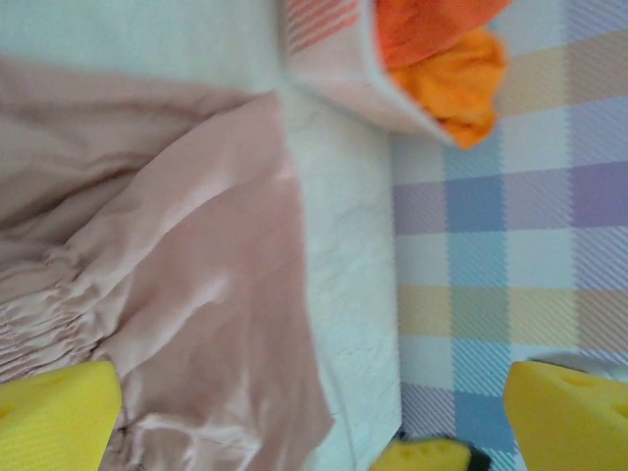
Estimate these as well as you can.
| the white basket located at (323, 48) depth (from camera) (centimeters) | 33 |
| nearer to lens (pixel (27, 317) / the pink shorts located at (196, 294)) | pixel (27, 317) |
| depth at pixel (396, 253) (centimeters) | 68 |
